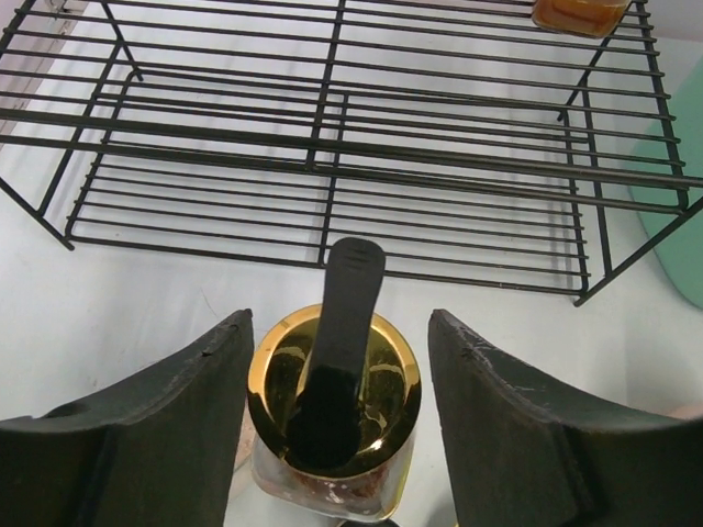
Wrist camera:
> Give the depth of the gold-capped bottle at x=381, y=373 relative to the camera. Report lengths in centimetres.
I'd estimate 12.2 cm.
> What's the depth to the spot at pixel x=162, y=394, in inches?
It's roughly 3.3 in from the lens.
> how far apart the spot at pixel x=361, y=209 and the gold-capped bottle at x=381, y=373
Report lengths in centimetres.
Around 30.2 cm, point to point.
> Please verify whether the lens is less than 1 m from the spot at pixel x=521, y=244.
yes
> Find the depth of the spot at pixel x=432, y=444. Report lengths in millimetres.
Roughly 331 mm.
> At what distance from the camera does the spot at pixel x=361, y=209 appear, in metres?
That's 0.415 m.
